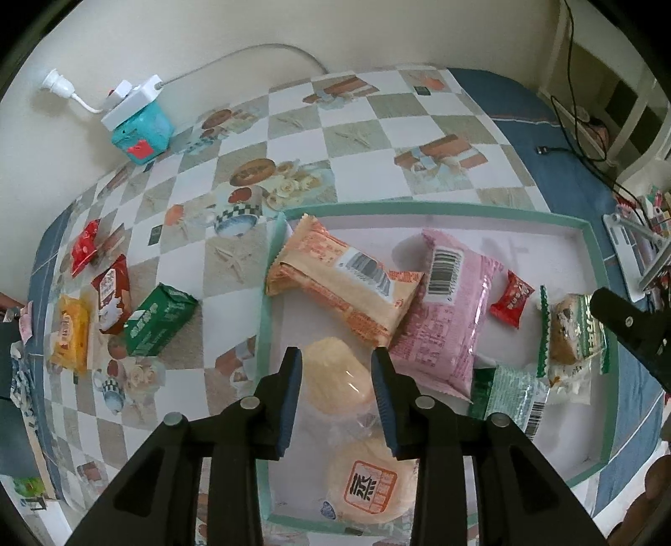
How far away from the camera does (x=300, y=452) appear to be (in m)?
0.155

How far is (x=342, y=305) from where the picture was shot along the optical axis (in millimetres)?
147

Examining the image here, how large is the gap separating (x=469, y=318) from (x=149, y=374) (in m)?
0.269

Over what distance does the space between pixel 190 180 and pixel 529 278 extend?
37.4cm

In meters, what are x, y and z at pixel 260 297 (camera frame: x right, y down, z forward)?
(-0.059, 0.007, 0.199)

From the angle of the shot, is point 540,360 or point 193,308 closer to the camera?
point 540,360

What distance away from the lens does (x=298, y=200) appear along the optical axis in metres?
0.223

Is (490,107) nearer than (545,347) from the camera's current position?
No

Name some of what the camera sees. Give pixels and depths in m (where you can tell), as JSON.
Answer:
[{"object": "green-edged cookie pack", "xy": [573, 332]}, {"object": "yellow pack", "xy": [71, 334]}, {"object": "orange pack", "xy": [336, 277], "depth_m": 0.148}, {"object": "pink pack", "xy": [453, 315], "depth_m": 0.135}, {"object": "white power adapter", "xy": [135, 103]}, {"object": "green pack", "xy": [159, 321], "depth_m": 0.164}]

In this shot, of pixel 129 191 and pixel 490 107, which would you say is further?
pixel 129 191

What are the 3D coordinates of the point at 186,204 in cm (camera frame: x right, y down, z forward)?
(-16.8, -9.6, 24.7)

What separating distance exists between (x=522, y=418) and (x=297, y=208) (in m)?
0.216

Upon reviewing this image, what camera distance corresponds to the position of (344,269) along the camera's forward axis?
0.490 ft

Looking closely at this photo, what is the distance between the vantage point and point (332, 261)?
152 mm

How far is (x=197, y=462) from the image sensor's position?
2.25 inches

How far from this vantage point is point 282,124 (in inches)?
10.55

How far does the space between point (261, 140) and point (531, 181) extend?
312mm

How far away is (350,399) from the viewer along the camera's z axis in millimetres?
130
